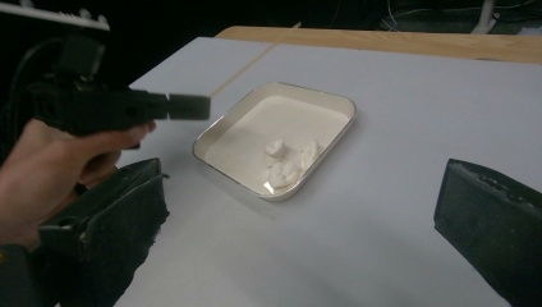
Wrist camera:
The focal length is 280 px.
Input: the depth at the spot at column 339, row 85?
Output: ~0.360 meters
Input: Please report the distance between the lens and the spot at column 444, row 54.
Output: ~0.371 meters
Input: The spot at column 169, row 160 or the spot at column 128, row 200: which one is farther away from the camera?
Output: the spot at column 169, row 160
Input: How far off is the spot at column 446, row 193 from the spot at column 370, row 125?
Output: ~0.223 meters
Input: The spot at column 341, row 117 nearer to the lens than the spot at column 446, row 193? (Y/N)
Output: N
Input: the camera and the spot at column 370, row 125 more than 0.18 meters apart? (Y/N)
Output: Y
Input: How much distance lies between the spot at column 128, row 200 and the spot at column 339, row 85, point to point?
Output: ~0.331 meters
